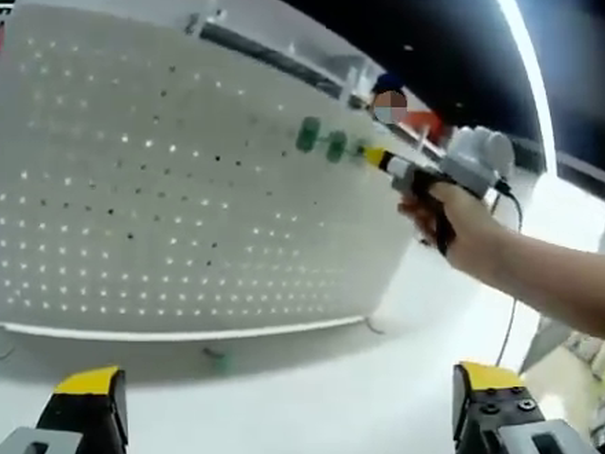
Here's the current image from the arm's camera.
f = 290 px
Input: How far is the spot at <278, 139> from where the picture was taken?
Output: 33.2 centimetres.
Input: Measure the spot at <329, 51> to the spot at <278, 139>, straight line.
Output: 324.1 centimetres.
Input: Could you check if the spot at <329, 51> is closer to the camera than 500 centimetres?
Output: Yep.
